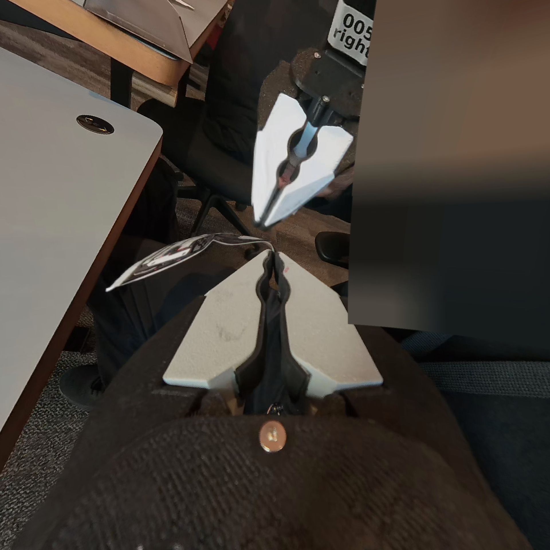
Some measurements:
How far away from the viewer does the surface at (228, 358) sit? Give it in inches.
About 2.8in.
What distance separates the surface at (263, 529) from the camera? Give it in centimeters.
I'd estimate 3.8cm.
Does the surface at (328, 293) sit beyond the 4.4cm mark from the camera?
Yes
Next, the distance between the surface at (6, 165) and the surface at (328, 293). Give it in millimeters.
My estimate is 283mm.
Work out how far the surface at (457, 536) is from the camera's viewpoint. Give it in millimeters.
The depth is 38mm.
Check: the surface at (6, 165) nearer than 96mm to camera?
No
